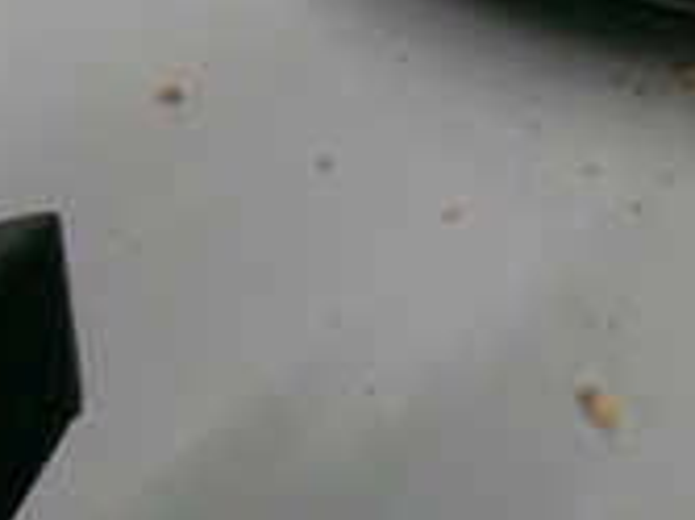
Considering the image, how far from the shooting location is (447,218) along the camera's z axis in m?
0.153

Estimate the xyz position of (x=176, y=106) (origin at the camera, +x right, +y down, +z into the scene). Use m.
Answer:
(-0.031, -0.028, 0.165)

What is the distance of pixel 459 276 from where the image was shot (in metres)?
0.148

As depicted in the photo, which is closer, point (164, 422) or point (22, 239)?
point (22, 239)

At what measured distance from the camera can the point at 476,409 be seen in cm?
13.7

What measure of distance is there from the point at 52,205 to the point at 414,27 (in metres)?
0.075

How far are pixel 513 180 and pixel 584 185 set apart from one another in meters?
0.012

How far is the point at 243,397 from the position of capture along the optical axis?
0.453ft

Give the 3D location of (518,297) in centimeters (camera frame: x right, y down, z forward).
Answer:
(2.8, 0.6, 14.6)

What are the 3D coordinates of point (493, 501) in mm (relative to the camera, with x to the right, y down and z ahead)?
(21, 34, 130)

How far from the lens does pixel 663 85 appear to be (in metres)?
0.167

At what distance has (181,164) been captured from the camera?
0.159 m

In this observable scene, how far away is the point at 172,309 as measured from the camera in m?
0.145

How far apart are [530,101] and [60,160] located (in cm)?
8.5

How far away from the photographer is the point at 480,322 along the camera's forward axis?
14.4 cm

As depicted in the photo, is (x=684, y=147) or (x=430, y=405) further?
(x=684, y=147)

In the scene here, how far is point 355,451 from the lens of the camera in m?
0.134

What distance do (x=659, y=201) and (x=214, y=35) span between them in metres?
0.089

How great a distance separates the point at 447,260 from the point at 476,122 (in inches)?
1.16

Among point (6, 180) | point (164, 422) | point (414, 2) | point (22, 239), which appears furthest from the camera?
point (414, 2)

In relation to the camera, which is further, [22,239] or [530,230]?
[530,230]

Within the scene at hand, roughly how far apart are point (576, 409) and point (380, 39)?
8.0cm

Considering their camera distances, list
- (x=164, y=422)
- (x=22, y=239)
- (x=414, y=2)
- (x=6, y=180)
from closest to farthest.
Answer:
(x=22, y=239), (x=164, y=422), (x=6, y=180), (x=414, y=2)
